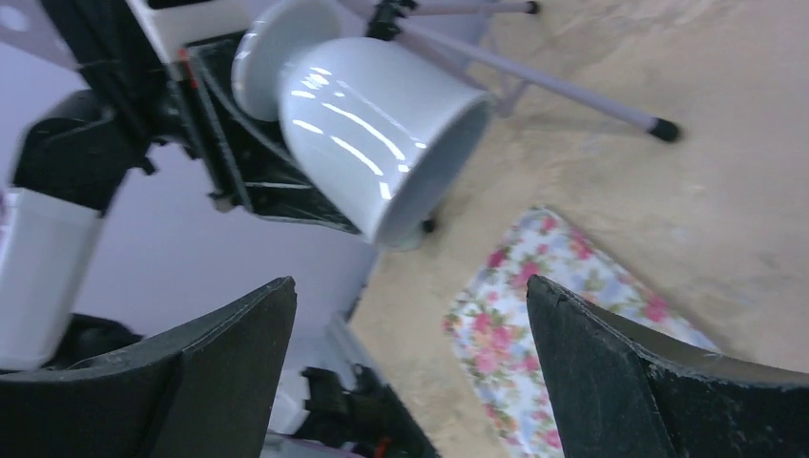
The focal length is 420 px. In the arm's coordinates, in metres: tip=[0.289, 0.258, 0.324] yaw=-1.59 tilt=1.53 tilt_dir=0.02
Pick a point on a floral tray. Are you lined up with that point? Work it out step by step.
Floral tray: at (546, 248)
Where the gripper would land if lowered straight down: (738, 439)
Error right in the image ~ -0.097 m
Error up in the image ~ 0.225 m
Image right, in the arm's axes = (cos(yaw), sin(yaw)) = (cos(-1.59), sin(-1.59)) = (-0.019, -1.000)
Image up, in the arm's axes = (-sin(yaw), cos(yaw)) = (1.000, -0.019)
Move = error right * image right + error up * image up = -0.097 * (-0.019, -1.000) + 0.225 * (1.000, -0.019) = (0.227, 0.093) m
Goal = tip + move = (0.289, 0.258) + (0.227, 0.093) = (0.516, 0.351) m
Length of the move = sqrt(0.227**2 + 0.093**2) = 0.245 m
Lined up (within 0.02 m)? 0.245 >= 0.02, so no
